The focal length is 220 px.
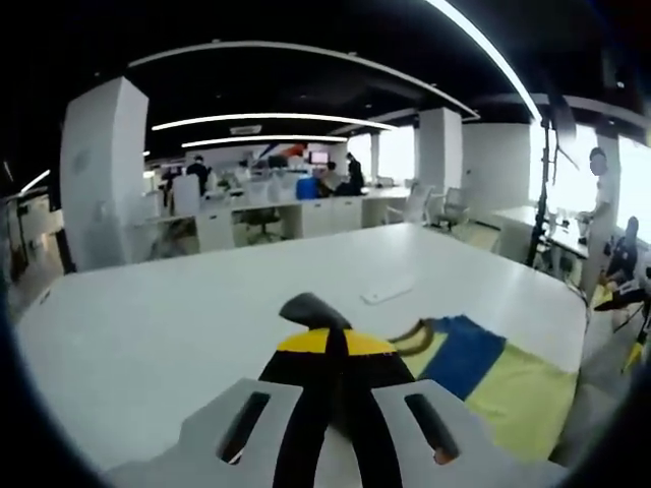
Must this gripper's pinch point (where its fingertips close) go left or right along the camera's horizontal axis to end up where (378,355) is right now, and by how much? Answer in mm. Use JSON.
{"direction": "right", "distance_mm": 20}

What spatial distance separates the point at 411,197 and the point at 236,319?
2.482 meters

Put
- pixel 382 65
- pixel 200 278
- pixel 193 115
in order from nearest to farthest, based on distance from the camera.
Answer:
pixel 200 278
pixel 382 65
pixel 193 115

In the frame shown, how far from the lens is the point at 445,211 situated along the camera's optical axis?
3.512 meters

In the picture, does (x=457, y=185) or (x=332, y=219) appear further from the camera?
(x=457, y=185)

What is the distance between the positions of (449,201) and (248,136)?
19.073 ft

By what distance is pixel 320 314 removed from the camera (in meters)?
0.133

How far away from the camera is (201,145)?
531.4 cm

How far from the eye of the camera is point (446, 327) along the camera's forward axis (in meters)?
0.418

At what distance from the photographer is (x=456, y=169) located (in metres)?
3.935

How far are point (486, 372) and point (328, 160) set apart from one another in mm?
5532

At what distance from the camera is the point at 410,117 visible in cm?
489.8

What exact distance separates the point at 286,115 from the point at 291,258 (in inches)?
192.62

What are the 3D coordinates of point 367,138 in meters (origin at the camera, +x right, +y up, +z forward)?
(1.001, 2.940, 5.859)

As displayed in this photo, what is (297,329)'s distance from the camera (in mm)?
444

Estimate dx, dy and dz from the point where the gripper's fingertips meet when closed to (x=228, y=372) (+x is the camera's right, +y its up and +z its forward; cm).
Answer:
(-19.3, -19.8, 18.2)

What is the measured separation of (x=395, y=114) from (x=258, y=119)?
360.3 centimetres

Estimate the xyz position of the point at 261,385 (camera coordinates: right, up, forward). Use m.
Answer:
(-0.024, -0.050, 0.057)

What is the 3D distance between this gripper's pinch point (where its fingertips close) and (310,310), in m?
0.019

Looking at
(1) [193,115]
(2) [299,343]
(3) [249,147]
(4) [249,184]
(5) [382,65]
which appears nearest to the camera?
(2) [299,343]

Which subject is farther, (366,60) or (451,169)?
(451,169)

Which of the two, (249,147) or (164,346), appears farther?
(249,147)

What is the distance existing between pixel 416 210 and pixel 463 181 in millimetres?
3015

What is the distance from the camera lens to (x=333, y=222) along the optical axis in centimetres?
258.2

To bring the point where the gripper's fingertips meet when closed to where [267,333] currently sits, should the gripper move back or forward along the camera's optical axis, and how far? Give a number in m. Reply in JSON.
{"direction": "forward", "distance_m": 0.301}

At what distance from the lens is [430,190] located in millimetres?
2411

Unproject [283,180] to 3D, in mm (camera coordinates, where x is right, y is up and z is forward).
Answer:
(-575, 655, 2345)
